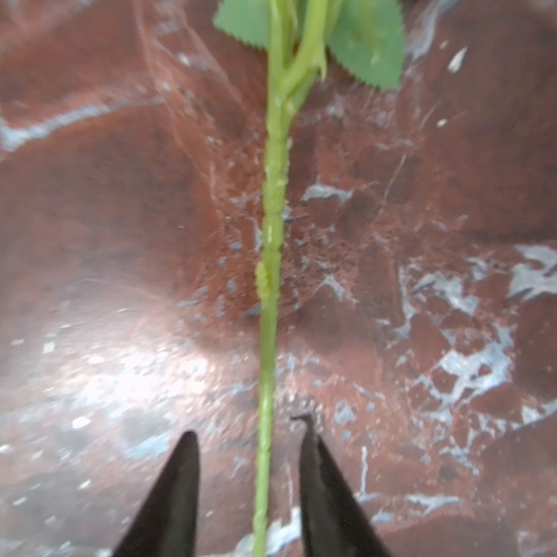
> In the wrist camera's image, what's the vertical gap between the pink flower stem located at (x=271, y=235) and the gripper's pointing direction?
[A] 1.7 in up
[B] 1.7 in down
[A]
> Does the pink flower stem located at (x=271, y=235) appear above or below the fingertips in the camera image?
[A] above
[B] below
[A]
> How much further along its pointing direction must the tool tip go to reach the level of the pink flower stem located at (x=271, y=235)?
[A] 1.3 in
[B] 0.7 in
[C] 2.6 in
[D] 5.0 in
[A]
